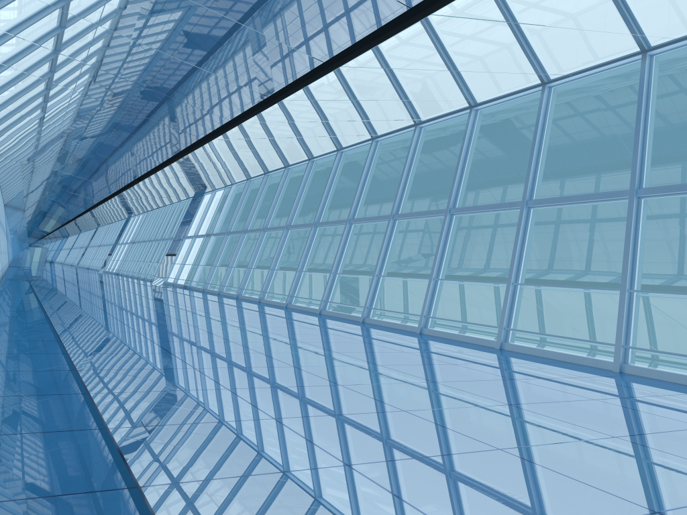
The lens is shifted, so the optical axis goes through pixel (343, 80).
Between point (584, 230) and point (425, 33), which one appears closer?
point (425, 33)

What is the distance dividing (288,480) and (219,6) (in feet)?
17.0

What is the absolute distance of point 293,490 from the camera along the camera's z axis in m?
2.46

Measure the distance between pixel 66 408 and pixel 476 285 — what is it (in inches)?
1822

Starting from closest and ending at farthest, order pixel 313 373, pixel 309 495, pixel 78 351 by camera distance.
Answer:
pixel 309 495, pixel 313 373, pixel 78 351

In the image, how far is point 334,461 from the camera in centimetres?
289

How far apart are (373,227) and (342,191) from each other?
11.1ft

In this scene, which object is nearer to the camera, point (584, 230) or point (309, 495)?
point (309, 495)

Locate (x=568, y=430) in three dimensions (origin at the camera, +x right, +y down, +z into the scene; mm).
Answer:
(1519, 2360, 3832)

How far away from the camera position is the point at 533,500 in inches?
99.4

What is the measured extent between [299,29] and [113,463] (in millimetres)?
4890

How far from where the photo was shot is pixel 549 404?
466 centimetres

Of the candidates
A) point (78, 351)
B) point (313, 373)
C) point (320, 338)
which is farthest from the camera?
point (320, 338)

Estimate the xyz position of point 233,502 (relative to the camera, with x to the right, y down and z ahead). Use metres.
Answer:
(-0.44, 1.71, 2.29)

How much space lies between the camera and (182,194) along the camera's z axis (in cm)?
2855

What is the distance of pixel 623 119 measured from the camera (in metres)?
57.6

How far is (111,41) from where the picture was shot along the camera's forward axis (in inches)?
340

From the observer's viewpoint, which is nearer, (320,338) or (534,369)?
(534,369)

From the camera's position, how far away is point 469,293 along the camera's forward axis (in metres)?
45.1

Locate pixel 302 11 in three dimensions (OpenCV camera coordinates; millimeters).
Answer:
(-461, -790, 6455)

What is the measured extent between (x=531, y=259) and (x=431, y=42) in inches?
1898

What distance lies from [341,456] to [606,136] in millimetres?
59997

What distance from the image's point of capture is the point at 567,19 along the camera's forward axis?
22.0 feet
